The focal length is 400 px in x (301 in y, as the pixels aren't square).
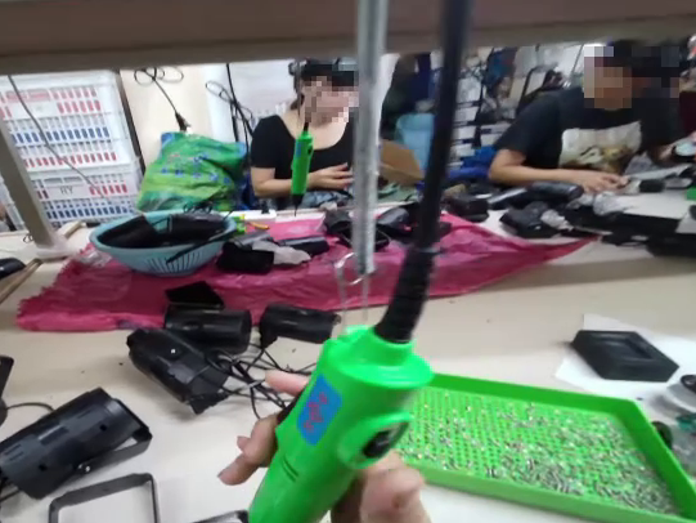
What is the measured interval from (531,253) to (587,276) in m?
0.10

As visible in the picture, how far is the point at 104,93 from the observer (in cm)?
142.6

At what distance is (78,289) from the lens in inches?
27.60

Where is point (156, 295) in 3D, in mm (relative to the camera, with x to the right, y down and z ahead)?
(-366, 85, 709)

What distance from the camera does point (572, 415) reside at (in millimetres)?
480

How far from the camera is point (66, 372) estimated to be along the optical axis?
18.27 inches

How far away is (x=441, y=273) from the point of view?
797 millimetres

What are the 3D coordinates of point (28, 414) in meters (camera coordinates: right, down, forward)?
(-0.377, 0.241, 0.394)

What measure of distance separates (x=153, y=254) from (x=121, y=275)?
17.4cm

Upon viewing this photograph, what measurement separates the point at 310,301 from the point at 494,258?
0.39 metres

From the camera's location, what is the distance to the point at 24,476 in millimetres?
271

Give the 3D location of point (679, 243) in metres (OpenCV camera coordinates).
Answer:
(0.661, -0.043, 1.030)

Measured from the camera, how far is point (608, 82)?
139.2cm

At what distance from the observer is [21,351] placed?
0.50m

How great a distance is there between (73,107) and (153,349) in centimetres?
160.0

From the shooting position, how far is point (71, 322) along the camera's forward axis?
0.55 metres
